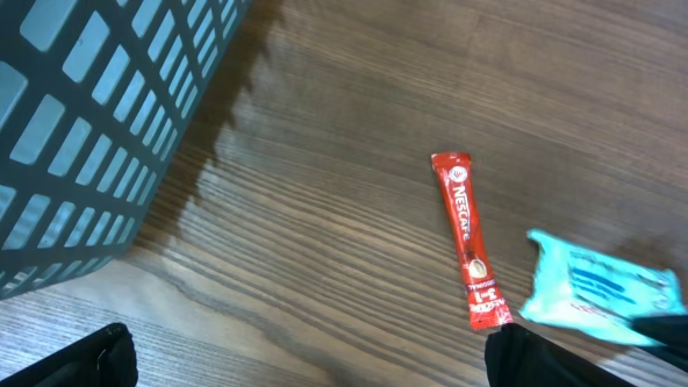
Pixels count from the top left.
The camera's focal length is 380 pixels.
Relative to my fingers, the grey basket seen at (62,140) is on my left.
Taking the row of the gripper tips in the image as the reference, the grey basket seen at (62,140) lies above it.
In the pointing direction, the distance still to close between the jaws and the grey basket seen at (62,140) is 84 millimeters.
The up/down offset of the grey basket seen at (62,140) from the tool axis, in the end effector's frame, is 29 millimeters up.
